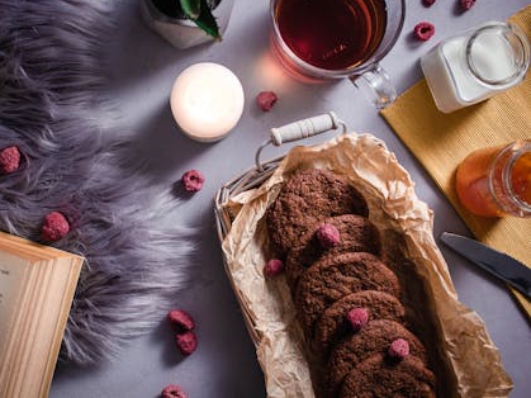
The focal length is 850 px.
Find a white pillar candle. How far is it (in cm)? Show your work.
Location: (207, 102)
Opposite edges: (204, 141), (209, 62)
Size in the image = √((209 - 204)² + (141 - 62)²) = 79 px
Physical size ≈ 6.2 cm
Depth = focal length × physical size / size in the image = 850 × 6.2 / 79 = 66.7 cm
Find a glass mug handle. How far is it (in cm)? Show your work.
Location: (375, 86)
Opposite edges: (358, 74), (393, 100)
Size in the image = √((393 - 358)² + (100 - 74)²) = 44 px
Physical size ≈ 3.4 cm
Depth = focal length × physical size / size in the image = 850 × 3.4 / 44 = 65.7 cm
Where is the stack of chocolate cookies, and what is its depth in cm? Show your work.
Location: (345, 290)
Opposite edges: (297, 171), (388, 394)
Size in the image = √((388 - 297)² + (394 - 171)²) = 241 px
Physical size ≈ 17.9 cm
Depth = focal length × physical size / size in the image = 850 × 17.9 / 241 = 63.1 cm
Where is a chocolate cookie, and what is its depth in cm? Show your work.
Location: (340, 284)
Opposite edges: (295, 303), (384, 265)
Size in the image = √((384 - 295)² + (303 - 265)²) = 97 px
Physical size ≈ 7.2 cm
Depth = focal length × physical size / size in the image = 850 × 7.2 / 97 = 63.1 cm
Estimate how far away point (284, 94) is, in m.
0.711
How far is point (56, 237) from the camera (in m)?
0.654
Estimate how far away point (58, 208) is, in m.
0.661
